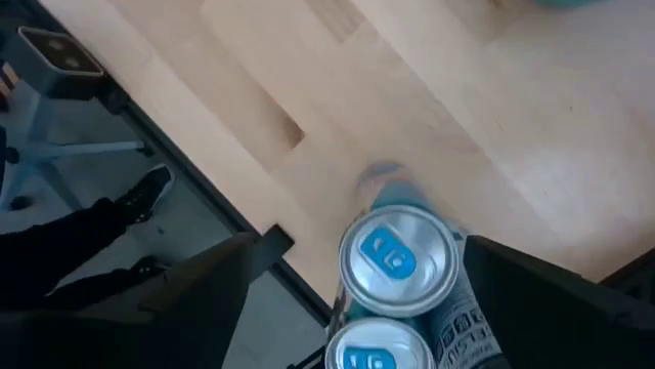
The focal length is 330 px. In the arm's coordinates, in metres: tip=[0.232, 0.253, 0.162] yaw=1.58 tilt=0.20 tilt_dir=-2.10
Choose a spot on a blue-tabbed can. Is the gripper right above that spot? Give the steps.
Blue-tabbed can: pixel (394, 256)
Where the gripper would land: (367, 208)
Error right in the image ≈ 0.013 m
Error up in the image ≈ -0.020 m
Image right, in the arm's axes = (cos(yaw), sin(yaw)) = (cos(1.58), sin(1.58)) = (-0.009, 1.000)
Image up, in the arm's axes = (-sin(yaw), cos(yaw)) = (-1.000, -0.009)
Move = error right × image right + error up × image up = 0.013 × (-0.009, 1.000) + (-0.020) × (-1.000, -0.009) = (0.020, 0.013) m
Target = tip + move = (0.232, 0.253) + (0.020, 0.013) = (0.252, 0.266) m
Length of the move = √(0.020² + 0.013²) = 0.024 m
Lined up (within 0.02 m)? 0.024 ≥ 0.02, so no
